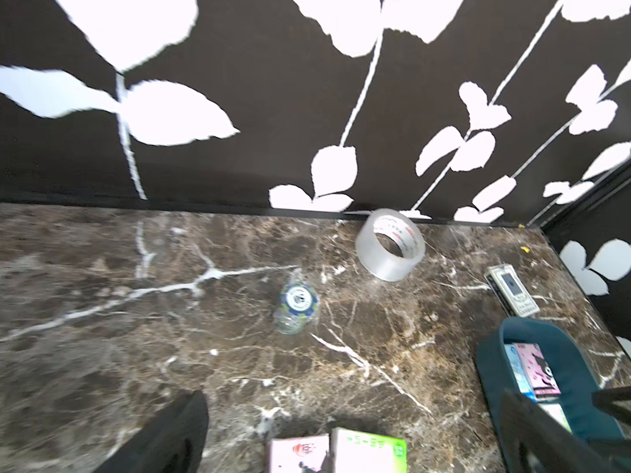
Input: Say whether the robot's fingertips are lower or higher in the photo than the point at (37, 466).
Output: Higher.
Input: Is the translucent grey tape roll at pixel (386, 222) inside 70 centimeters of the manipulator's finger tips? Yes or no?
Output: Yes.
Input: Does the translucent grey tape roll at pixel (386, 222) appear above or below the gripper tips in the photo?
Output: Above.
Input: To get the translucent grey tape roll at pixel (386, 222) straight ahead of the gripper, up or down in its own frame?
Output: Down.
